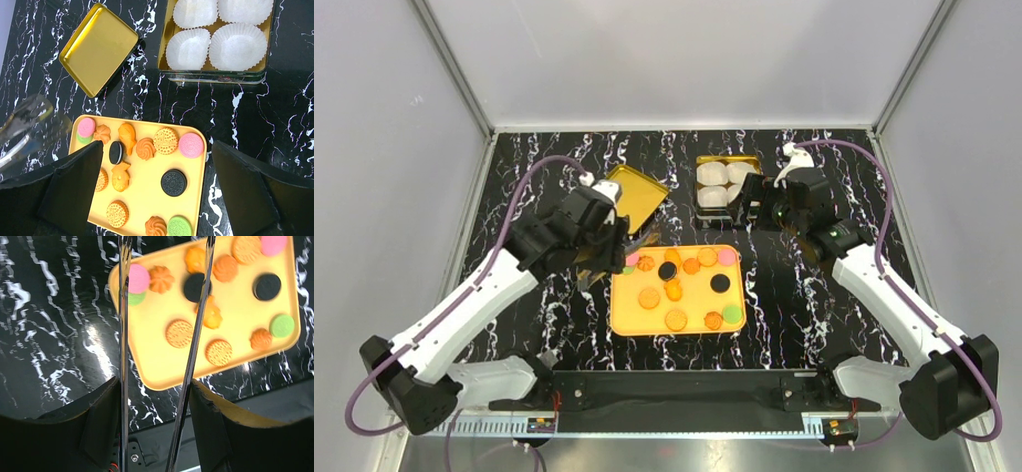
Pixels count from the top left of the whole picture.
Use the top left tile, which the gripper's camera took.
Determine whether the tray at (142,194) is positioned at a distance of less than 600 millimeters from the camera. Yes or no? yes
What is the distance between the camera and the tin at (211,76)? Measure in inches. 12.0 inches
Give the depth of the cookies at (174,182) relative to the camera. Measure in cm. 33.2 centimeters
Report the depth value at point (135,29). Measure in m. 0.419 meters
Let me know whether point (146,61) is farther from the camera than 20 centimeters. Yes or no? yes
